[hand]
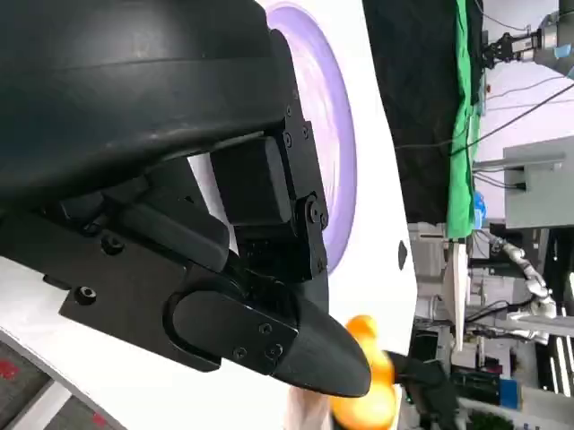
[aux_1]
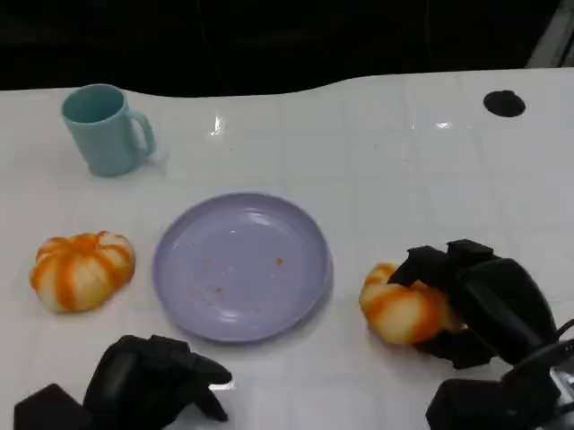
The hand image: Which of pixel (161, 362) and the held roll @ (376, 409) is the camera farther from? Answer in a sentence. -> I'd go with the held roll @ (376, 409).
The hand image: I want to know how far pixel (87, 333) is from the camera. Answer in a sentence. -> Pixel (87, 333) sits about 0.140 metres away.
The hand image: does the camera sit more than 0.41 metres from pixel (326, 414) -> no
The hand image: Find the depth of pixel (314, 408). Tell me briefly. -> Roughly 0.308 metres from the viewpoint.
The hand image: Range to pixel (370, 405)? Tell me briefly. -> Roughly 0.312 metres from the viewpoint.
